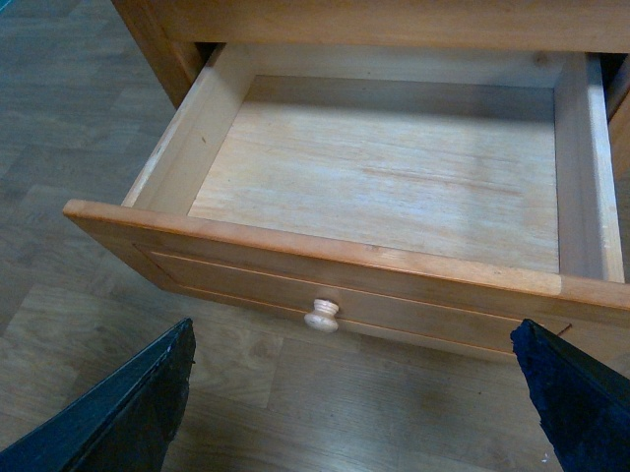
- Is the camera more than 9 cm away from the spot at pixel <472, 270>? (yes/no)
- Yes
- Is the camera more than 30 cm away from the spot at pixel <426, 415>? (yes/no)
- Yes
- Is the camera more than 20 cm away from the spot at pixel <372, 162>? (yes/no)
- Yes
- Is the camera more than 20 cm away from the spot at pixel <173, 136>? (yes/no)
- Yes
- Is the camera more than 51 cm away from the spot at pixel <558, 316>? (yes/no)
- No
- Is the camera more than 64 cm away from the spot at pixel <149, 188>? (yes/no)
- No
